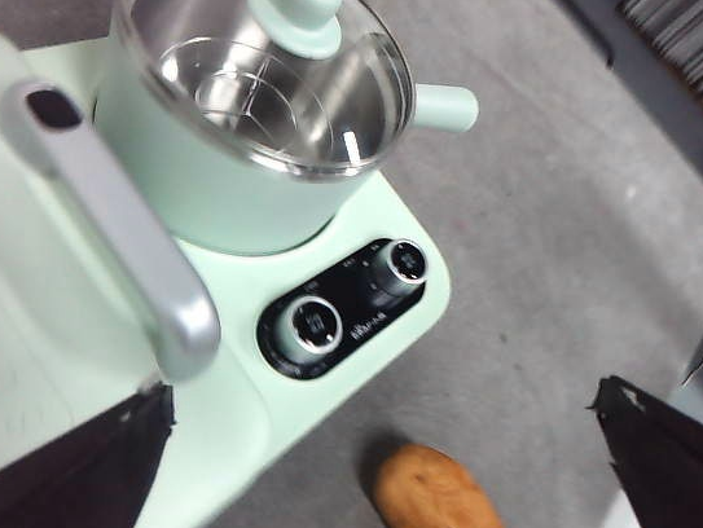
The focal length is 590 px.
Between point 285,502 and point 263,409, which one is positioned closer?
point 263,409

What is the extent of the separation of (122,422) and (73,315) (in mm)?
167

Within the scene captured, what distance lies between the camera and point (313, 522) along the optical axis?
353mm

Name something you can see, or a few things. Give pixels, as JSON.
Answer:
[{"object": "dark bar", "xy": [635, 61]}]

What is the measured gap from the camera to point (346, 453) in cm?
38.1

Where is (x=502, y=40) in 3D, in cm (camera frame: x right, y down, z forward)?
(18.8, -27.8, 72.0)

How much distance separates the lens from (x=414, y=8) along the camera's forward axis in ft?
2.15

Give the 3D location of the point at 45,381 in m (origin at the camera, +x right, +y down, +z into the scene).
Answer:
(-0.119, 0.046, 0.239)

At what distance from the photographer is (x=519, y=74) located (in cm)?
70.0

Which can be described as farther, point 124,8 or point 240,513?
point 240,513

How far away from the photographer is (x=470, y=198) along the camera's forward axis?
1.810ft

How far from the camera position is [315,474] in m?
0.37

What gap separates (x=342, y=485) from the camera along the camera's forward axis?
37.1 centimetres

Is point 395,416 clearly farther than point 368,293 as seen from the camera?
Yes

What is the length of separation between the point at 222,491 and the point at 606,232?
52.3cm

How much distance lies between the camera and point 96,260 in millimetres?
269

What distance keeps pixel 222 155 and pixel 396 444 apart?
0.768 feet

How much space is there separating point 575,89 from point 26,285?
2.279 ft
